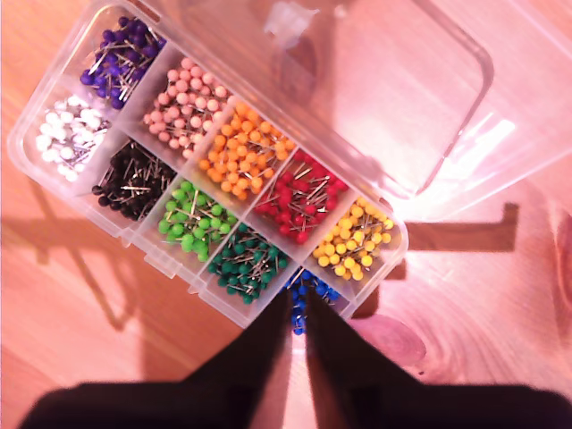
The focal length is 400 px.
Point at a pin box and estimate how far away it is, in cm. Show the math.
Position in the image: (430, 103)
Edge pixels: (14, 163), (548, 163)
Size in pixels = 548 - 14 = 534 px
Real size ≈ 19.4 cm
Distance from the camera = focal length * real size / size in pixels = 400 * 19.4 / 534 = 14.5 cm
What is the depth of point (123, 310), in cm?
16.4
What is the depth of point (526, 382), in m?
0.167
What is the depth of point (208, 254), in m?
0.146
